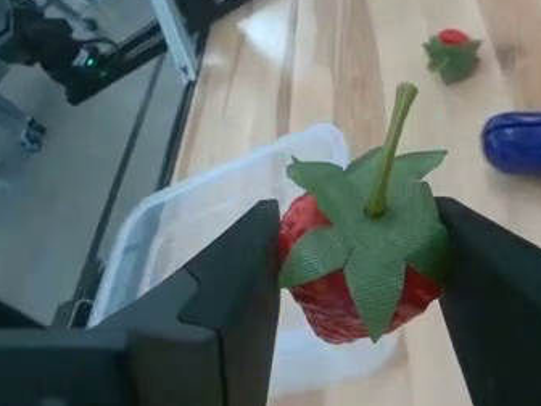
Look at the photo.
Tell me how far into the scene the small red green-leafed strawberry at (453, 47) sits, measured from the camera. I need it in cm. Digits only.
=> 35.0
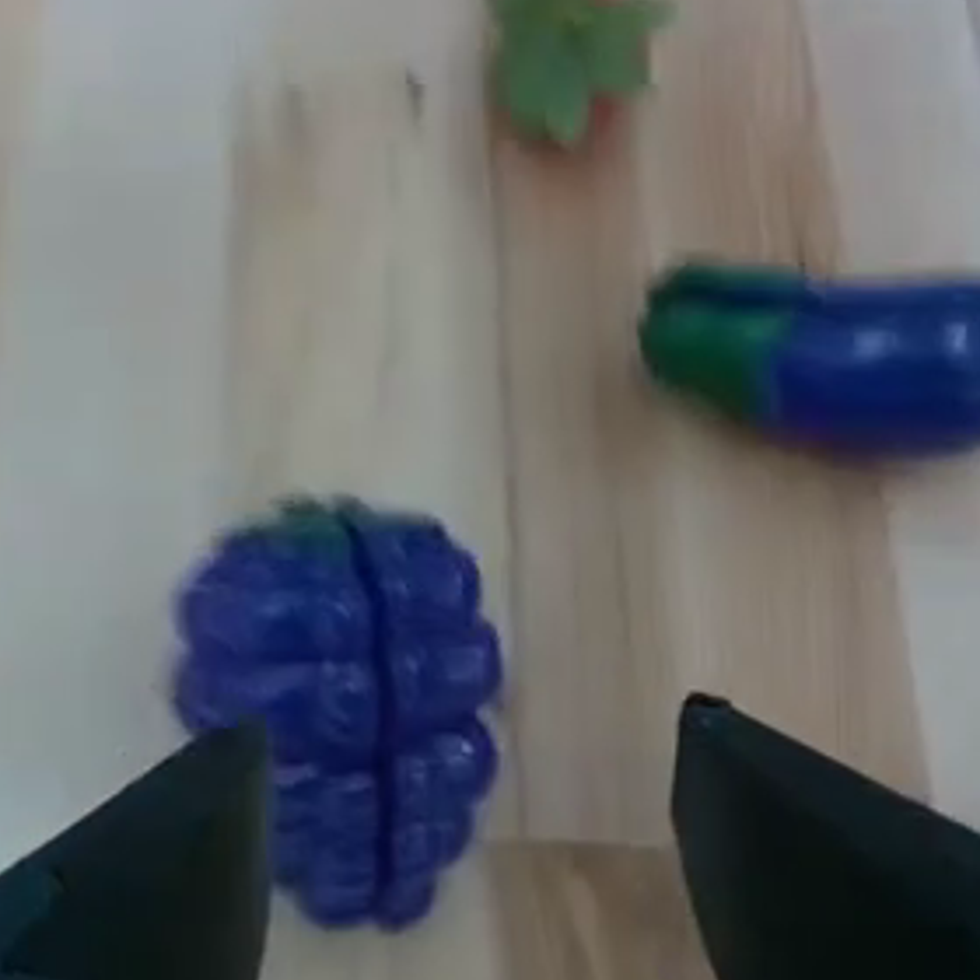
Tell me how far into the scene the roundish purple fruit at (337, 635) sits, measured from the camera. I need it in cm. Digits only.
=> 15.3
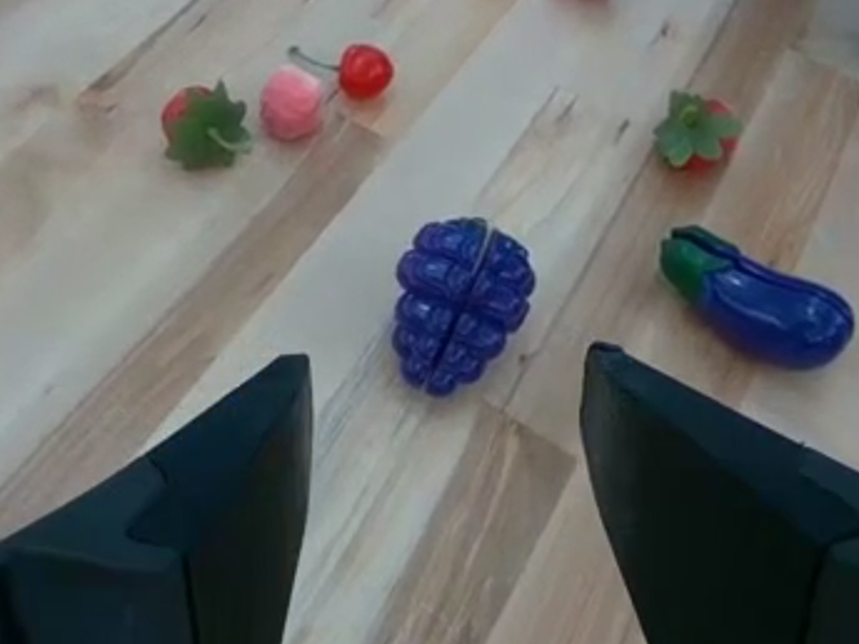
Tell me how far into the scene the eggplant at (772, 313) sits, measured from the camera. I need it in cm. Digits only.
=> 30.1
